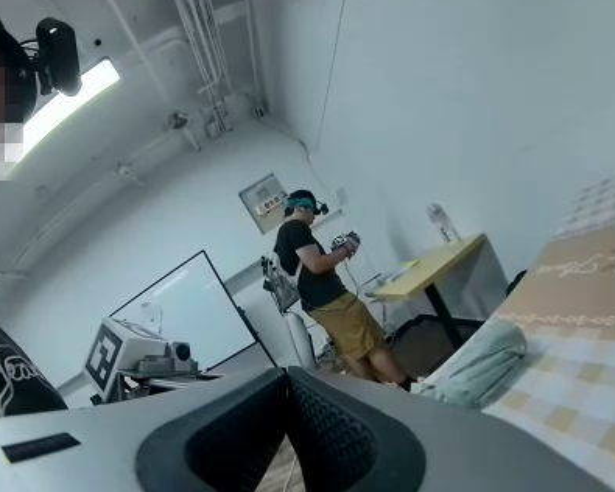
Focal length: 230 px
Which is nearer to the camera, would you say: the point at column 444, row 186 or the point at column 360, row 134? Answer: the point at column 444, row 186
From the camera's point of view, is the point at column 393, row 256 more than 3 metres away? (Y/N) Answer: N
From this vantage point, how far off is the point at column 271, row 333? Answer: 2.28 metres
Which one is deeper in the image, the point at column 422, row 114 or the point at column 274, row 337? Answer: the point at column 274, row 337
